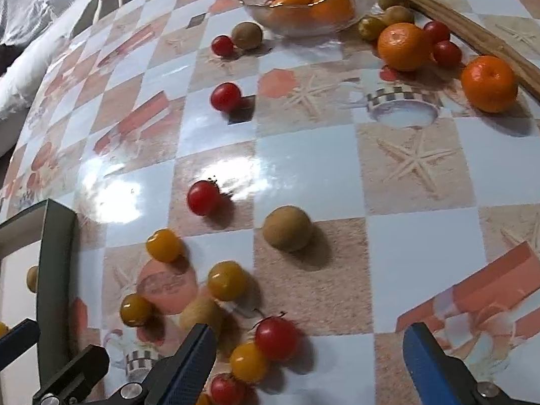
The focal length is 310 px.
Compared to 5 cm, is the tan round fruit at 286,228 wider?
no
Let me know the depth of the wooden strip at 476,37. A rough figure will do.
That's 17 cm.
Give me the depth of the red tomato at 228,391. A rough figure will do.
Somewhere near 15 cm.
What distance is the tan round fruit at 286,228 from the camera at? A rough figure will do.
Estimated at 16 cm.
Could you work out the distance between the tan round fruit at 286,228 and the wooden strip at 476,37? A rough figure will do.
roughly 21 cm
